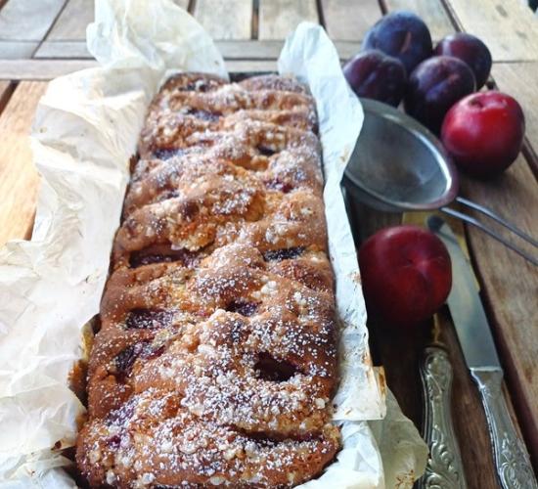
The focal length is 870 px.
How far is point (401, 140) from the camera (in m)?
0.581
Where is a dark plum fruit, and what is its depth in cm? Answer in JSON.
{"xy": [437, 89], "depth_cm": 59.5}
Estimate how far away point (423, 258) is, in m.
0.488
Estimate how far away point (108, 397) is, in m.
0.422
